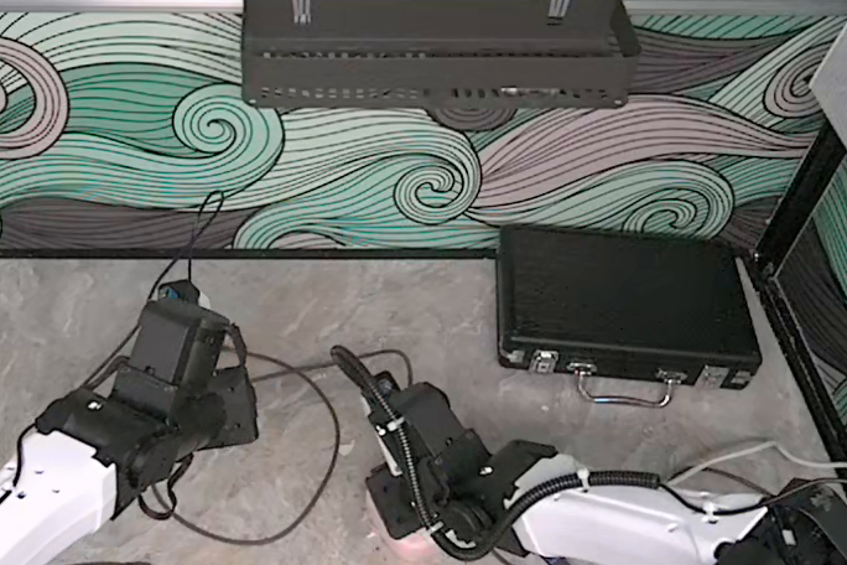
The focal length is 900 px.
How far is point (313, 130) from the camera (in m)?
1.12
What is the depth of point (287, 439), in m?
1.04
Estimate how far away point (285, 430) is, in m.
1.06
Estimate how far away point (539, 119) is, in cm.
112.5
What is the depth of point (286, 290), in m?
1.22
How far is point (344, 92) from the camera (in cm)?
105.5
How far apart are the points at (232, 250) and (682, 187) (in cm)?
62.2
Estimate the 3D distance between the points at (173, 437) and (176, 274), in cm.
61.3
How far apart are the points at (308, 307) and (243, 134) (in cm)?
23.8
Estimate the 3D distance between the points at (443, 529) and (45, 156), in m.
0.74
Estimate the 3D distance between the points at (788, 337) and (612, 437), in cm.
35.1
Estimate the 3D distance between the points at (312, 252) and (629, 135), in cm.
44.3
